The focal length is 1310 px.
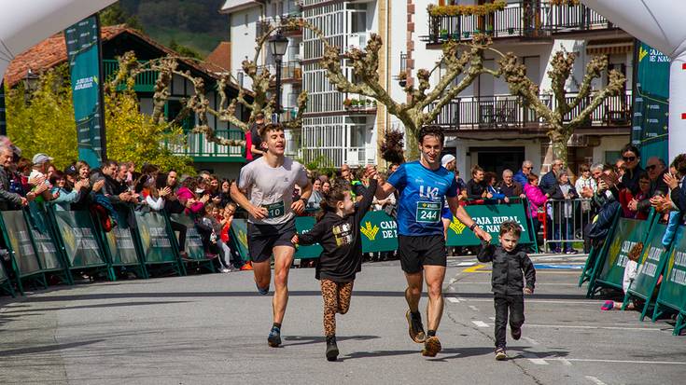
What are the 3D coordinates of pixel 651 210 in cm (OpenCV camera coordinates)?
(371, 21, 1573)

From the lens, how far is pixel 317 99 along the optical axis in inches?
3014

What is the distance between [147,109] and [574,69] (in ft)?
93.8

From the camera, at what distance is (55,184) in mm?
20266

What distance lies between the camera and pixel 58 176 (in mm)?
20266

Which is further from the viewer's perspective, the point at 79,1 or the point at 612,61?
the point at 612,61

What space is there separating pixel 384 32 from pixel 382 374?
5755cm

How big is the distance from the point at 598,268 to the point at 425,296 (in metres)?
2.40

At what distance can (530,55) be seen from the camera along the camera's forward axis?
179 ft

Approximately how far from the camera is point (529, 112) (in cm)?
5444

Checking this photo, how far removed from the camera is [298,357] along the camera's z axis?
35.6 feet

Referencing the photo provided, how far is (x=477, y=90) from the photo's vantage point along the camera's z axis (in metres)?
56.7

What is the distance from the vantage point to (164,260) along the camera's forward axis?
71.4 ft

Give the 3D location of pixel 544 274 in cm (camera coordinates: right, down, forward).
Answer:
(338, 138, 2188)

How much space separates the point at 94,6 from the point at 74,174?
8.43 m

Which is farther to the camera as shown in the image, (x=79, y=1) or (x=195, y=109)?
(x=195, y=109)

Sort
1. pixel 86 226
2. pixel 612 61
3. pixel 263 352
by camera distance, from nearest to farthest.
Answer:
pixel 263 352
pixel 86 226
pixel 612 61

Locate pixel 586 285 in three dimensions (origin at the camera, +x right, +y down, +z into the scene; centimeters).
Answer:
(363, 139, 1945)

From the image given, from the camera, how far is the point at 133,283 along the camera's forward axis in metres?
19.6

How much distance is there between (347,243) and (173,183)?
11.5 meters

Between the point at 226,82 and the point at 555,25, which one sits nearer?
the point at 555,25

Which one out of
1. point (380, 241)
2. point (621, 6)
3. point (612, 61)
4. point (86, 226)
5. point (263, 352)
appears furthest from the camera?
point (612, 61)

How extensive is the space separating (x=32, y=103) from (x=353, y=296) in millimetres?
32749
